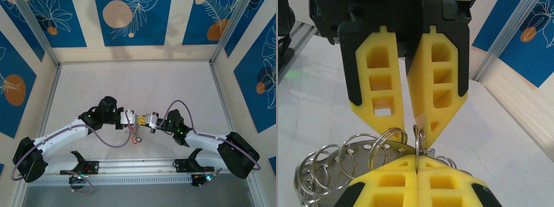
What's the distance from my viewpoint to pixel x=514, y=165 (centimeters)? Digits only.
40.7
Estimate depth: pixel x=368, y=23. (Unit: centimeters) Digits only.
8.1
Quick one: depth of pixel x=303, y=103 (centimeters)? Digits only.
30.4
